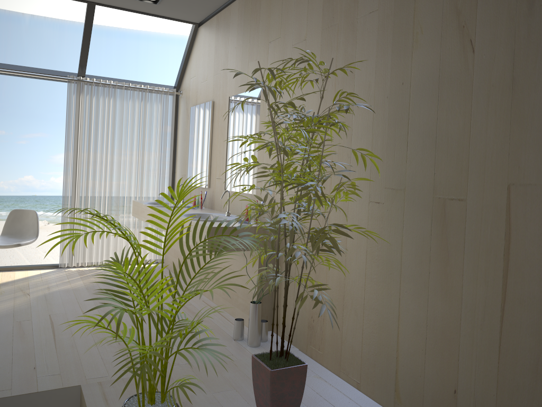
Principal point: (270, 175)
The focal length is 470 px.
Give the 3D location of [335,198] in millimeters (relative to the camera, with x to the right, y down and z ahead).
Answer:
(298, 106, 2155)

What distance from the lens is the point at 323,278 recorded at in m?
2.91

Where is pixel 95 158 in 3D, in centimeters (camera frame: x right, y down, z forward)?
(-194, -19, 519)

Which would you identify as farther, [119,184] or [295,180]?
[119,184]

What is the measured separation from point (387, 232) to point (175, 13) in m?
3.49

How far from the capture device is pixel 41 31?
14.1m

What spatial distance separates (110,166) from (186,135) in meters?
0.92

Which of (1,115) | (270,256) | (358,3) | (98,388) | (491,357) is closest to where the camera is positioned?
(491,357)

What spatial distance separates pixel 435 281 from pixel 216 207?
8.85 feet

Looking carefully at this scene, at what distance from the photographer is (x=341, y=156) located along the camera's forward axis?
2795mm

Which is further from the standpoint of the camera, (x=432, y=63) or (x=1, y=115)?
(x=1, y=115)

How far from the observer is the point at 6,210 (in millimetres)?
13871

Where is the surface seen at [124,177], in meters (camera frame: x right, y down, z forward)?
(-1.67, 0.02, 5.33)

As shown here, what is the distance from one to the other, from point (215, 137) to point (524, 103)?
318cm

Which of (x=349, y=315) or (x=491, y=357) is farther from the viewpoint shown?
(x=349, y=315)

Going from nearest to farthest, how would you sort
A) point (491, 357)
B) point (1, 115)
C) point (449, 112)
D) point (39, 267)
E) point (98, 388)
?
point (491, 357) < point (449, 112) < point (98, 388) < point (39, 267) < point (1, 115)

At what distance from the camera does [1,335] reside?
3.10 meters

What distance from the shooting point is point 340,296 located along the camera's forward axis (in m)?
2.74

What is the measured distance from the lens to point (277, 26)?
11.7 ft

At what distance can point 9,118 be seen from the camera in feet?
45.4

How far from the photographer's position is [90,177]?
519 centimetres

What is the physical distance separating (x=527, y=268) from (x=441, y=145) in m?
0.64

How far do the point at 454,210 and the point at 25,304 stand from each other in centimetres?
340
